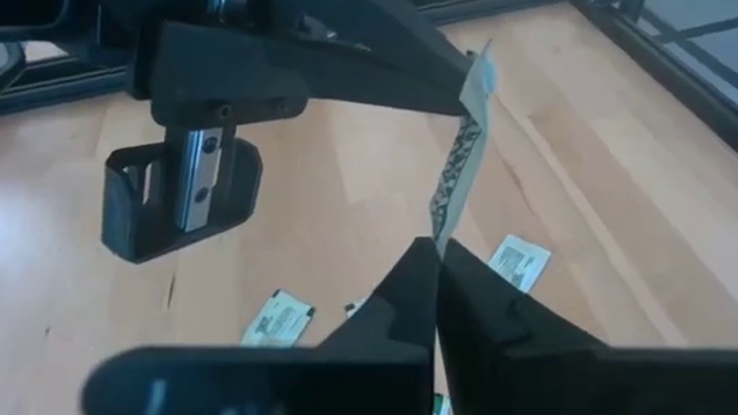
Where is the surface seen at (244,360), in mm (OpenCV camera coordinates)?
(-10, 12, 35)

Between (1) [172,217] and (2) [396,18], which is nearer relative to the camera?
(2) [396,18]

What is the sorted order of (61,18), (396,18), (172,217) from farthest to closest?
(172,217), (61,18), (396,18)

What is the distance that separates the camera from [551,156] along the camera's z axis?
0.39 m

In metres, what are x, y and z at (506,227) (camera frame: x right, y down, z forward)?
(0.110, 0.015, 0.344)

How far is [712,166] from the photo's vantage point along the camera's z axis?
355 millimetres

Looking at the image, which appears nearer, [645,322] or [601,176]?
[645,322]

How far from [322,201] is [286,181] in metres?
0.04

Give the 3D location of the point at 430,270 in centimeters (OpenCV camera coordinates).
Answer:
(1.2, 1.2, 8.5)

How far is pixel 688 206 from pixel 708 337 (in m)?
0.11

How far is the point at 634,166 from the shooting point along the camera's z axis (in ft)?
1.20

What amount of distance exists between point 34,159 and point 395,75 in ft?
1.67

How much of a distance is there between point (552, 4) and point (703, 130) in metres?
0.26

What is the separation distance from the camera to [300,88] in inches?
4.60

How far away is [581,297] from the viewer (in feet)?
0.98

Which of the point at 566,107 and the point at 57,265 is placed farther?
the point at 566,107

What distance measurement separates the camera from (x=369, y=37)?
104 mm

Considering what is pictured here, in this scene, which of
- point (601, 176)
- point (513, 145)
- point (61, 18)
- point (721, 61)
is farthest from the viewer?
point (721, 61)

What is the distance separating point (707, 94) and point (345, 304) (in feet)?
1.26

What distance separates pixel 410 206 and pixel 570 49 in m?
0.29

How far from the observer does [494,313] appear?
6.7 centimetres

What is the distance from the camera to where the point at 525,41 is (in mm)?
505

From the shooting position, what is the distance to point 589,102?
425mm
